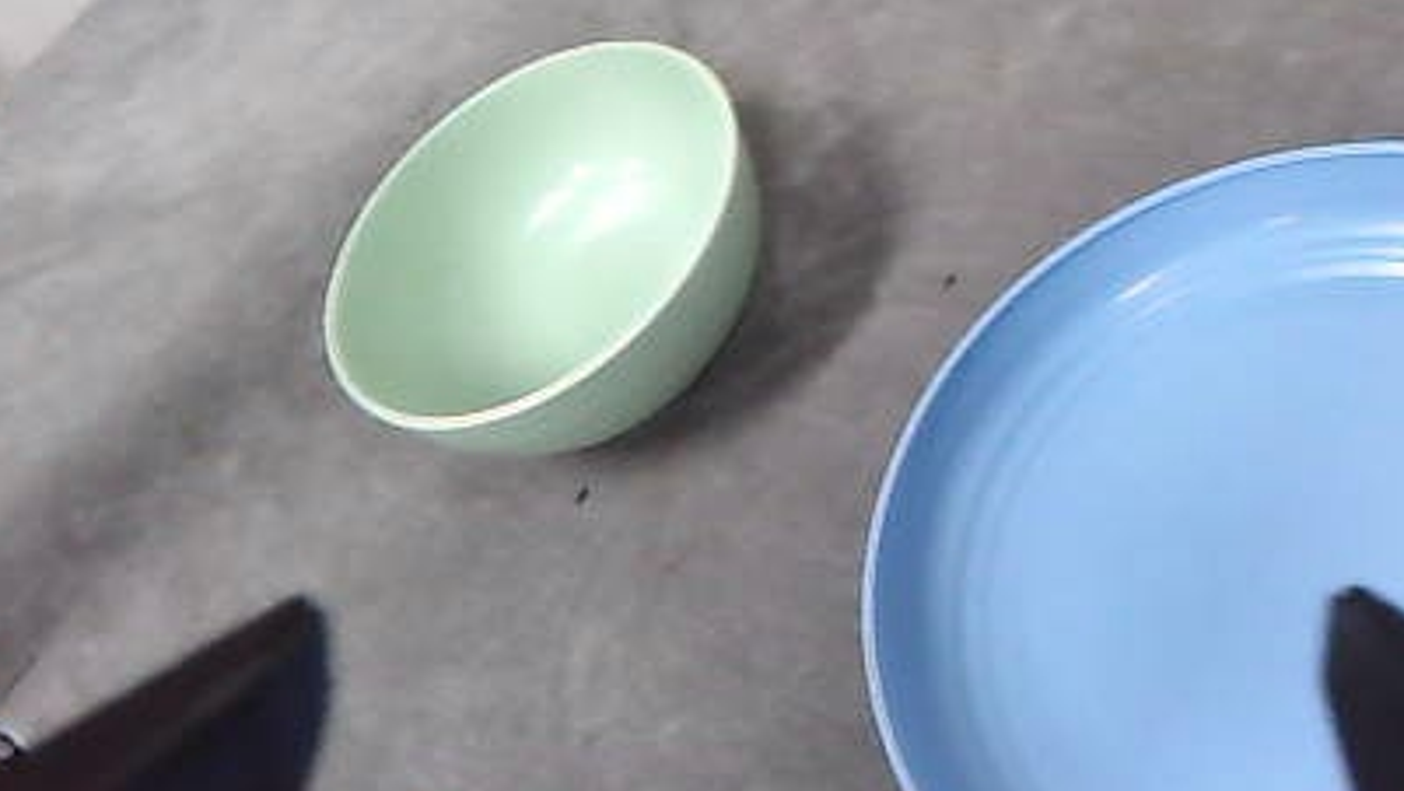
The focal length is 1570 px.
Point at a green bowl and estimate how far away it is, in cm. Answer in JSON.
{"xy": [544, 271], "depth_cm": 51.5}
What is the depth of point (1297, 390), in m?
0.37
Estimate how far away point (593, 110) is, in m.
0.51
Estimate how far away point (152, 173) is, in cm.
67.1
